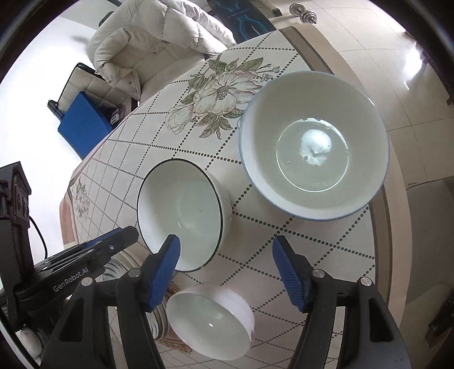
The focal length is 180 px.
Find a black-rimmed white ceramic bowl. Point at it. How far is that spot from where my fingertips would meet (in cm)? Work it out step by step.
Where the fingertips would meet: pixel (226, 241), depth ≈ 12.9 cm
Black-rimmed white ceramic bowl: pixel (181, 213), depth ≈ 22.7 cm
Forward = object depth - fingertip depth = 22.7 - 12.9 = 9.8 cm
Right of the fingertips ≈ -5.9 cm
Down from the fingertips ≈ -0.9 cm
Distance = √(forward² + right² + down²) = √(9.8² + (-5.9)² + (-0.9)²) = 11.5 cm
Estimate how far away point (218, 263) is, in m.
0.204
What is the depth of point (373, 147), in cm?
9.0
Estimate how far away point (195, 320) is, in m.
0.181
